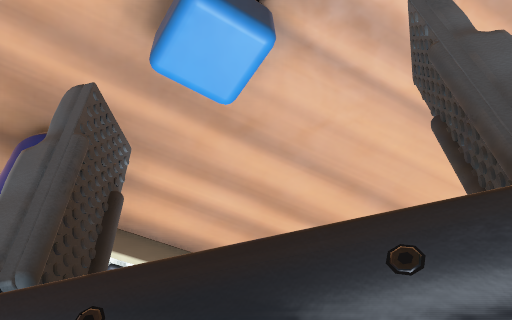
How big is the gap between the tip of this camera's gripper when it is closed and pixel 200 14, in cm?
10.7

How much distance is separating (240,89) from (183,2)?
58 millimetres

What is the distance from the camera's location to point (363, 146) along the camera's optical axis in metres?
0.353

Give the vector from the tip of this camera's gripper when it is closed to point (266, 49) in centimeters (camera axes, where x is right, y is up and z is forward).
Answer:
(0.6, 3.4, 10.6)

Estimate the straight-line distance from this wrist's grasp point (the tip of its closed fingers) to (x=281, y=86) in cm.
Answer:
16.9

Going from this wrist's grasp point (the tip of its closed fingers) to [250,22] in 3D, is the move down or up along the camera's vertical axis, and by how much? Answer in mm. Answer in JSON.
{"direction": "up", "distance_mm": 46}

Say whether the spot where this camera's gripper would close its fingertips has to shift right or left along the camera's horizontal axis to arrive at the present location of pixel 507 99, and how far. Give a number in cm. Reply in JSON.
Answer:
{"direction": "right", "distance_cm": 4.8}

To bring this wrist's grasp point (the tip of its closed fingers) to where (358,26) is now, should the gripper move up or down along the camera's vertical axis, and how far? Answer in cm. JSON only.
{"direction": "up", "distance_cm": 5.6}

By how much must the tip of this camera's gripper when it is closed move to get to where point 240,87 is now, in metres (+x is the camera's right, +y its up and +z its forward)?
(-0.009, 0.016, 0.121)

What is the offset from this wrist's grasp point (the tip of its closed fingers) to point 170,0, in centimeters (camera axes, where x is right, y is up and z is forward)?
(-4.9, 6.7, 12.7)

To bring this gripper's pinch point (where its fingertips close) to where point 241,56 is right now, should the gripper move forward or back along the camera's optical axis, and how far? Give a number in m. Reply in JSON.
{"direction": "forward", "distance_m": 0.107}

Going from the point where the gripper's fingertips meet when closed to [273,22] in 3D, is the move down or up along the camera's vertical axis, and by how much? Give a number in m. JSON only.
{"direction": "up", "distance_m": 0.051}

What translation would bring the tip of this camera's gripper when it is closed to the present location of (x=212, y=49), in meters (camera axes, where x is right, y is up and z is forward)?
(-0.023, 0.033, 0.104)

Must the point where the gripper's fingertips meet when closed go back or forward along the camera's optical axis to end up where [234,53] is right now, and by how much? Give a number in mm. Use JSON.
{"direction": "forward", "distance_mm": 106}

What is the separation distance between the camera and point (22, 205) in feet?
0.353

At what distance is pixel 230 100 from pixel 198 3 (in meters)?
0.059

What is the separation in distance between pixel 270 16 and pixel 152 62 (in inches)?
2.76

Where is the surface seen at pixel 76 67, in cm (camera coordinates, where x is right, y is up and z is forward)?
(-11.2, 5.8, 30.3)

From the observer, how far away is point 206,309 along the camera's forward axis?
63 millimetres

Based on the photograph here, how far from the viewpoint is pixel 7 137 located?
335mm
